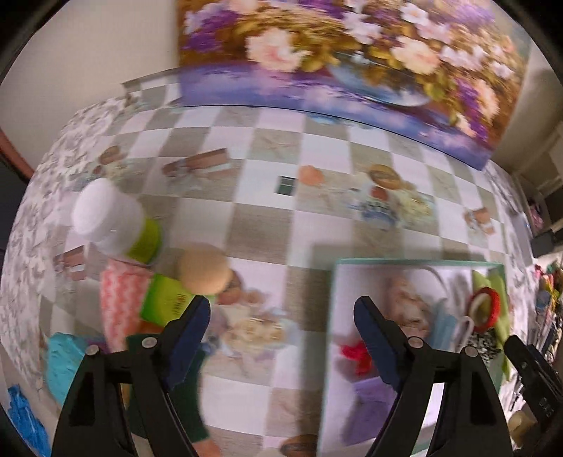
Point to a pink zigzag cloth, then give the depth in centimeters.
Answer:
(120, 306), 15.8 centimeters

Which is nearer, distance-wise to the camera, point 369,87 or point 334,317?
point 334,317

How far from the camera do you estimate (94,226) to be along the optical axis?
0.365 feet

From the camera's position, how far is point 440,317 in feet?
0.507

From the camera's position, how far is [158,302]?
163 millimetres

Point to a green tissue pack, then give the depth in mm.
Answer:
[164,302], 164 mm

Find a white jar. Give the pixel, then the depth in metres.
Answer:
(109, 214), 0.119 metres

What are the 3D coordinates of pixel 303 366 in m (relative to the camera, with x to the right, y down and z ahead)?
(0.022, 0.118, 0.179)

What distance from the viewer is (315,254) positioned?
0.215m

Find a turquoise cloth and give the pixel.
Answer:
(63, 362)

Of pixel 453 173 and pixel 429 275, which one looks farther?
pixel 453 173

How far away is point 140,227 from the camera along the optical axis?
15.6 cm

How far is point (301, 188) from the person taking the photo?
0.239 meters

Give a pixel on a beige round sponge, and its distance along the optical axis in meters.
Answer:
(204, 271), 0.186 meters

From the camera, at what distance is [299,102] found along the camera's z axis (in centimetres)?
27.4

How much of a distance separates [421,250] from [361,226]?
84 mm

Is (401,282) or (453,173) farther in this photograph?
(453,173)

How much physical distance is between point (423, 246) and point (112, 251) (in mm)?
326

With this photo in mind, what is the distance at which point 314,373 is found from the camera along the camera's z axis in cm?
17.6

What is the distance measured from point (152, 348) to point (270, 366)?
0.466ft

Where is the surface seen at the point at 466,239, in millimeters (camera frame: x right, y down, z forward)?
(272, -2, 229)

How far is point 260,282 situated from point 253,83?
0.277m
